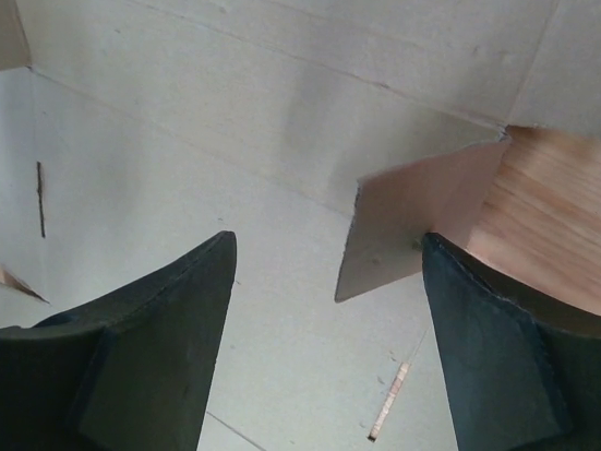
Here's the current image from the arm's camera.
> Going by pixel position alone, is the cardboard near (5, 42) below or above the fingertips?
In the picture, the cardboard near (5, 42) is above the fingertips.
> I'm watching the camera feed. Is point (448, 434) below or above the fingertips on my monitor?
In the picture, point (448, 434) is below the fingertips.
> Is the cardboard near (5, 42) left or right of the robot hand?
left
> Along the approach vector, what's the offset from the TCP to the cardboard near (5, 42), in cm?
That'd be 13.6 centimeters.
